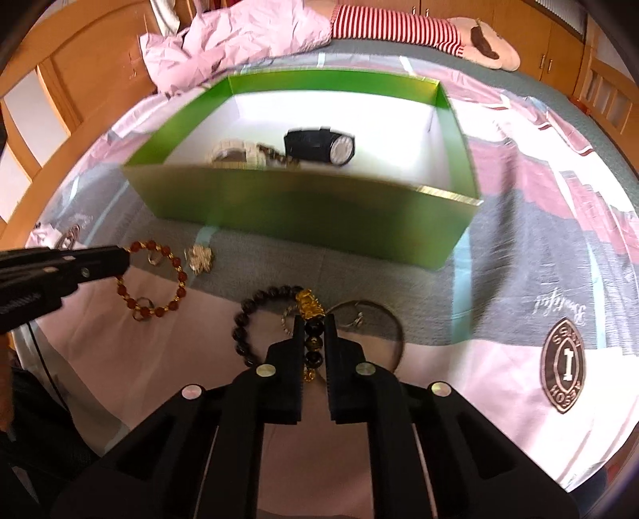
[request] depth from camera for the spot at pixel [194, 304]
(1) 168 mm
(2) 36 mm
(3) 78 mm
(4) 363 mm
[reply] (1) 168 mm
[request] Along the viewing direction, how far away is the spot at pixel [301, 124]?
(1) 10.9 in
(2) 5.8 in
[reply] (1) 10.9 in
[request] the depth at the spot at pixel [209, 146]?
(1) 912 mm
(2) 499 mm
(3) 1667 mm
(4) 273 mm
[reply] (4) 273 mm
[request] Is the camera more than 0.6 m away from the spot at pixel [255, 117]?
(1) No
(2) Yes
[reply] (1) No
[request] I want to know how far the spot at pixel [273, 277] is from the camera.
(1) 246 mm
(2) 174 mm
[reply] (2) 174 mm
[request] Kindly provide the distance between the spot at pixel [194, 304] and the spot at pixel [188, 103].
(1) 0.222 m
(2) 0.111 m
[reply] (1) 0.222 m
